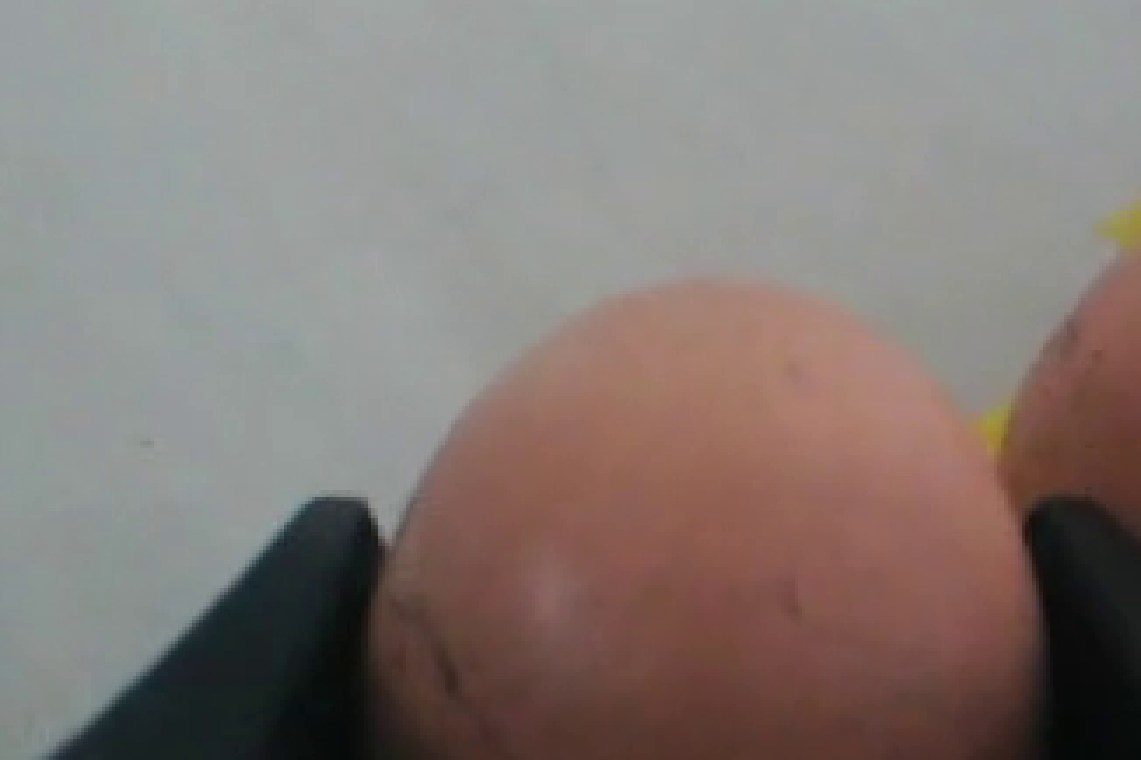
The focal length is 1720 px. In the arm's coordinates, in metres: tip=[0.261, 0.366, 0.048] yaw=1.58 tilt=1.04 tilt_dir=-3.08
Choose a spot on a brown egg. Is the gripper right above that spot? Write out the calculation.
Brown egg: at (705, 712)
Where the gripper would land: (708, 623)
Gap right in the image ≈ 0.001 m
Gap up in the image ≈ -0.018 m
Image right, in the arm's axes = (cos(yaw), sin(yaw)) = (cos(1.58), sin(1.58)) = (-0.009, 1.000)
Image up, in the arm's axes = (-sin(yaw), cos(yaw)) = (-1.000, -0.009)
Move = gap right * image right + gap up * image up = 0.001 * (-0.009, 1.000) + (-0.018) * (-1.000, -0.009) = (0.018, 0.001) m
Goal = tip + move = (0.261, 0.366) + (0.018, 0.001) = (0.279, 0.367) m
Distance to move = sqrt(0.018^2 + 0.001^2) = 0.018 m
Lined up (within 0.02 m)? 0.018 < 0.02, so yes
